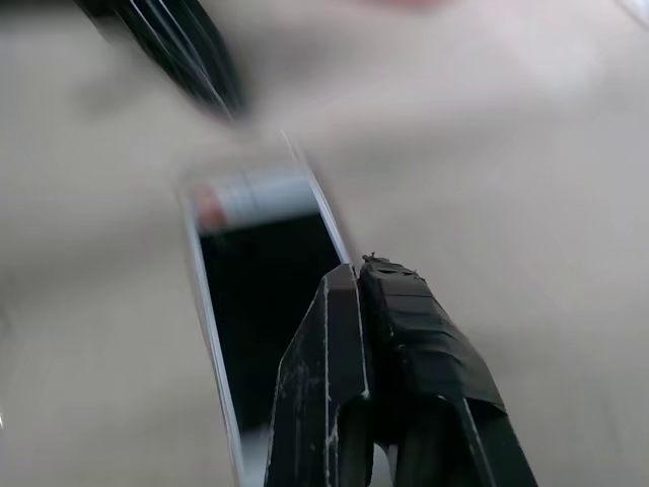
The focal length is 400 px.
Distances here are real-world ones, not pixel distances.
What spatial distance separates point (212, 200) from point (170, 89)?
0.236 ft

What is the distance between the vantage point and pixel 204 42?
178 mm

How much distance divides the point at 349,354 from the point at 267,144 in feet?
0.473

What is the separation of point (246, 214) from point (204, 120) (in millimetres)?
59

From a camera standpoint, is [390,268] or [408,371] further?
[390,268]

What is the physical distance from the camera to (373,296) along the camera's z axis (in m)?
0.073

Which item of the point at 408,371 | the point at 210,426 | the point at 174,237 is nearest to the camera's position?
the point at 408,371

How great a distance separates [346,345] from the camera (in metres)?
0.063

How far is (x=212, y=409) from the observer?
0.130 metres

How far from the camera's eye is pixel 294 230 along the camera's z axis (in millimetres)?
166

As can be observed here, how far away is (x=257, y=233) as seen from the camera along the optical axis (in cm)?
16.4

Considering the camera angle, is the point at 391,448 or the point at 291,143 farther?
the point at 291,143

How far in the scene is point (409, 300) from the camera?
0.231 ft

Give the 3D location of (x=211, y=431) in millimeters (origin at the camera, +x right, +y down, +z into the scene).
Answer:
(-34, 60, 126)

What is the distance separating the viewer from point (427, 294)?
0.241ft

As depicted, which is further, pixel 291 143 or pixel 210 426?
pixel 291 143

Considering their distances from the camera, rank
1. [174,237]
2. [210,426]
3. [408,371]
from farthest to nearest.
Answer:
[174,237] > [210,426] > [408,371]

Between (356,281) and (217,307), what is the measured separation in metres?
0.082

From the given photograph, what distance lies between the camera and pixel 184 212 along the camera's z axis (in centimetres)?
16.6

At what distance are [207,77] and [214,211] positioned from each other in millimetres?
64

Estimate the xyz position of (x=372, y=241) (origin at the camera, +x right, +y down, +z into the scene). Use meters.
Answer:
(0.022, -0.001, 0.167)

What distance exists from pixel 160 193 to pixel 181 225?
1.9cm

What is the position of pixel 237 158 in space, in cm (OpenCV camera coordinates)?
(-3.7, -3.9, 18.2)
